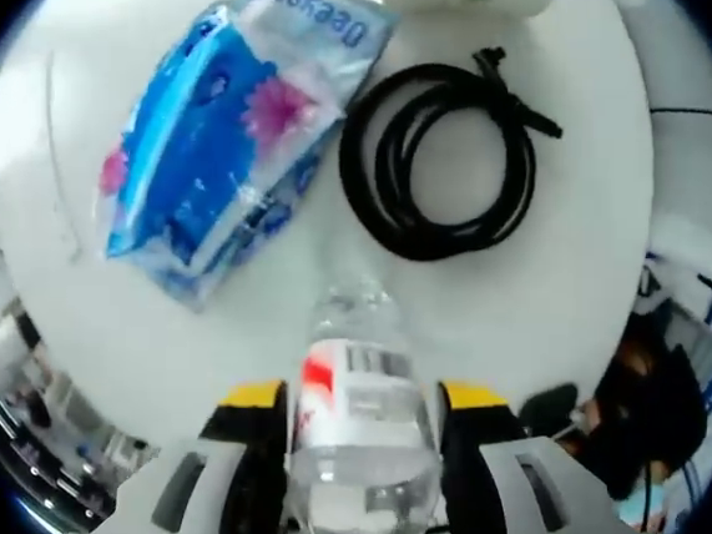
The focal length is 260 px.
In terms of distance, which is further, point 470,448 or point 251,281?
point 251,281

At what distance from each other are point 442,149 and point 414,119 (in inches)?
1.03

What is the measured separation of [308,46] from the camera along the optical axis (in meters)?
0.089

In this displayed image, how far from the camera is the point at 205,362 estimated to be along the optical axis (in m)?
0.221

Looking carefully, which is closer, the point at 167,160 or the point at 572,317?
the point at 167,160

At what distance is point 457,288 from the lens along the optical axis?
176 millimetres

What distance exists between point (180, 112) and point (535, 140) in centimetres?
18.8

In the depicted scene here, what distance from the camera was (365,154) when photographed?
0.132 meters

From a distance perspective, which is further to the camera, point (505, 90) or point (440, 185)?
point (440, 185)

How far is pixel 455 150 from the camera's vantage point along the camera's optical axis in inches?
5.25

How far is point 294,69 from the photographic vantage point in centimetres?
9.2

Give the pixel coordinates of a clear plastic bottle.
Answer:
(360, 416)

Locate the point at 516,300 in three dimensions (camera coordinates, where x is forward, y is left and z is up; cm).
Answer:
(18.0, -12.6, -2.5)

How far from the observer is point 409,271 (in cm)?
17.1

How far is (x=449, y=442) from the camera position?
65 mm

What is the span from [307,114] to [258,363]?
202 mm

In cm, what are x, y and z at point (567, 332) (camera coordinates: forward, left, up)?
(19.9, -21.3, -6.5)

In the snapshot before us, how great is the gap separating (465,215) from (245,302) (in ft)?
0.539
